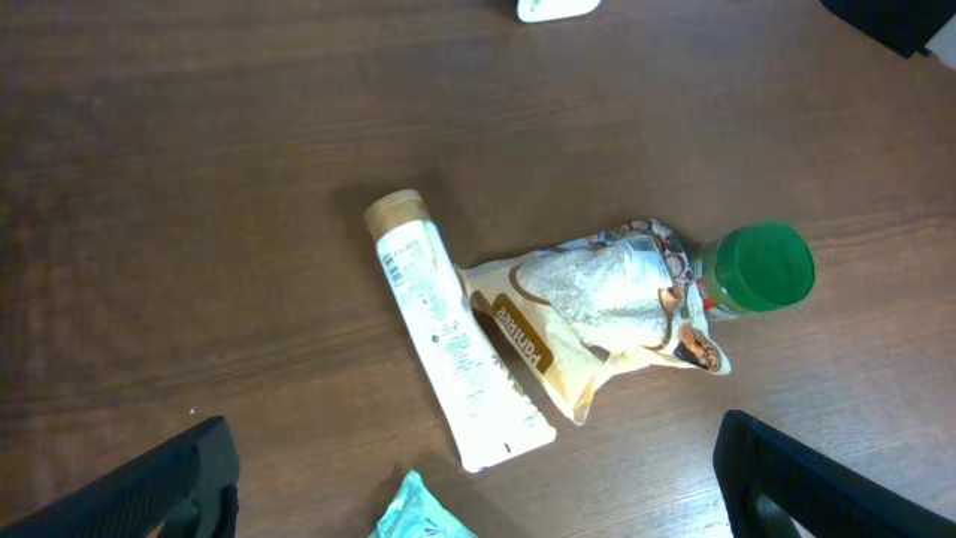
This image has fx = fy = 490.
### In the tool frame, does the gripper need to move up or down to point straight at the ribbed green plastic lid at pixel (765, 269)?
Move down.

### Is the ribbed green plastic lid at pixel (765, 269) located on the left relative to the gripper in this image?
No.

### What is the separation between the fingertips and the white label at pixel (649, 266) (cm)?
About 33.4 centimeters straight-line.

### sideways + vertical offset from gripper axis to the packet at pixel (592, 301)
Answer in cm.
Move the gripper 9.0 centimeters right and 12.0 centimeters down.

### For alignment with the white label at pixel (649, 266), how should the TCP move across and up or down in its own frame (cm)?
Go 13.9 centimeters right and 10.0 centimeters down.

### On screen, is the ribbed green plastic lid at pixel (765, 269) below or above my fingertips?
The ribbed green plastic lid at pixel (765, 269) appears above the fingertips in the camera image.

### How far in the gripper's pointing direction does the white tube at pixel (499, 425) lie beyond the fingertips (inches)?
Roughly 7.2 inches.

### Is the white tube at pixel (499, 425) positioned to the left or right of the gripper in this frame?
Right for the white tube at pixel (499, 425).

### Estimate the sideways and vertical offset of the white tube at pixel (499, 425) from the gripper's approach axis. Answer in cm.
You'd move 1.4 centimeters right and 17.2 centimeters down.

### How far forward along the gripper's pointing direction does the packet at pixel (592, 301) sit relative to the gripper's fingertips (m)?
0.265 meters forward.

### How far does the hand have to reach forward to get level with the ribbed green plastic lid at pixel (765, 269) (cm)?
About 24.6 centimeters.

